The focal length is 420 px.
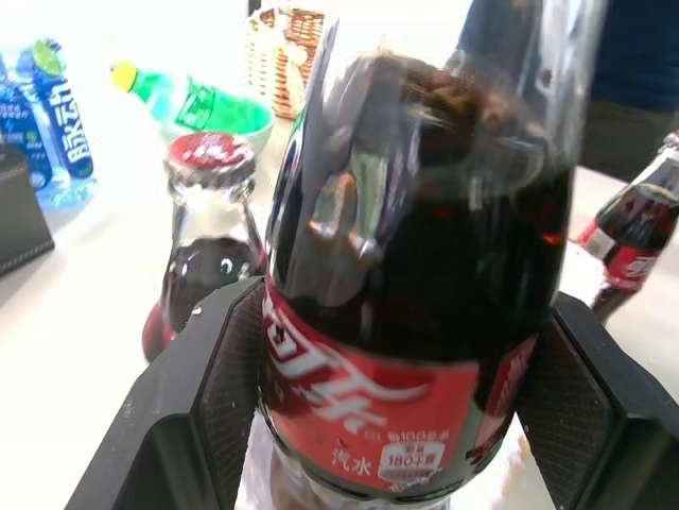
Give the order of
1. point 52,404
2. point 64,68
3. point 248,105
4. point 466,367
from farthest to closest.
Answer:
point 248,105
point 64,68
point 52,404
point 466,367

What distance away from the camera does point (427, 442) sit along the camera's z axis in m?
0.068

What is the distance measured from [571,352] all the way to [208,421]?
0.058 m

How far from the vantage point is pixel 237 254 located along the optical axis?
167mm

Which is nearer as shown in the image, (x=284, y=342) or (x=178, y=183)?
(x=284, y=342)

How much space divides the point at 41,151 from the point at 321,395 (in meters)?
0.410

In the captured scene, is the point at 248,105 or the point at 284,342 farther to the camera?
the point at 248,105

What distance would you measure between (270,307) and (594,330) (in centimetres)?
5.7

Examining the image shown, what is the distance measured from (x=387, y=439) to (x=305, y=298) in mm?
27

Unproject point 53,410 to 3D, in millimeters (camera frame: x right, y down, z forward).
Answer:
(-174, 94, 251)

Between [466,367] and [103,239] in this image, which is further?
[103,239]

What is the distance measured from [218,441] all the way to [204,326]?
1.9 cm

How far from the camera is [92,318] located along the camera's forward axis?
0.310 m

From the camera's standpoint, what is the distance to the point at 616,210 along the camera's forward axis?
0.934ft

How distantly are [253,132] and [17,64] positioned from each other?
0.220 m

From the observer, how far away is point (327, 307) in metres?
0.064

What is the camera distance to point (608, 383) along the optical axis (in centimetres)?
6.2

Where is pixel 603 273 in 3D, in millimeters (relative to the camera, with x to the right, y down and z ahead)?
(169, 11, 267)

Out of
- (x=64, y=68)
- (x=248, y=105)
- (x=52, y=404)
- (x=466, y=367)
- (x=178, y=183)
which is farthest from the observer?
(x=248, y=105)

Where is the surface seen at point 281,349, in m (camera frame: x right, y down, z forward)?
(-0.010, 0.016, 0.072)

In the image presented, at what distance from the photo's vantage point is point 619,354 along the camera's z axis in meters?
0.067

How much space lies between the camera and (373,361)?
0.062 metres

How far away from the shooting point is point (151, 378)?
0.063 m
